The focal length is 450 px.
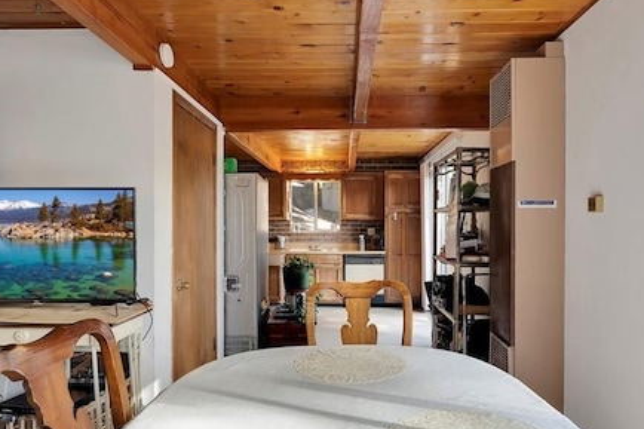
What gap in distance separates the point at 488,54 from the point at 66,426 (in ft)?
9.11

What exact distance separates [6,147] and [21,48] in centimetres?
55

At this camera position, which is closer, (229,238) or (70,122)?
(70,122)

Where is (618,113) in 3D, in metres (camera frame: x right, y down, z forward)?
(1.27, -0.43, 1.92)

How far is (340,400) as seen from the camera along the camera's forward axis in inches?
46.1

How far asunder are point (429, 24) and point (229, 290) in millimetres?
2980

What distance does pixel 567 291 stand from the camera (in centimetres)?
231

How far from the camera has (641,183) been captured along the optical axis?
175 centimetres

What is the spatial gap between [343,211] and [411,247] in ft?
3.99

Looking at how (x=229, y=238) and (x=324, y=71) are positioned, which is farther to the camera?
(x=229, y=238)

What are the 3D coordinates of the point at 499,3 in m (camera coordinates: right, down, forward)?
(0.83, -0.98, 2.15)

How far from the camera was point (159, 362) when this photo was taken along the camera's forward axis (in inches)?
98.9

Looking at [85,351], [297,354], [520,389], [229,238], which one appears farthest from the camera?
[229,238]

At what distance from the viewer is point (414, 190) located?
6.88 m

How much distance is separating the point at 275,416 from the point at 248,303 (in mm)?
3352

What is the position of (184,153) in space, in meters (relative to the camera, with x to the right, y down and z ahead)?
(-0.88, -0.39, 2.95)

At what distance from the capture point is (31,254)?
2.22m

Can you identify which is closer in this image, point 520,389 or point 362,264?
point 520,389

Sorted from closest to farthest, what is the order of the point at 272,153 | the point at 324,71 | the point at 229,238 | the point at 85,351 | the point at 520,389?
the point at 520,389
the point at 85,351
the point at 324,71
the point at 229,238
the point at 272,153

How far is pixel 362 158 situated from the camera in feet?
23.1

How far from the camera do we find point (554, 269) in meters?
2.36

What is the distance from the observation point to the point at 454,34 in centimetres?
248

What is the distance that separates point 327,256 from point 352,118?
3.63 meters
